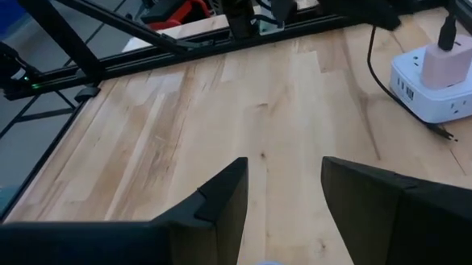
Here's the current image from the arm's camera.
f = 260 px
Hey, in this wrist-cam shot, is the pale pink adapter block at (445, 64) down or up from the white power strip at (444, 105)? up
Sideways direction to move the gripper away from the pale pink adapter block at (445, 64)? left
Looking at this image, is the white power strip to the left of the gripper? Return a boolean. false
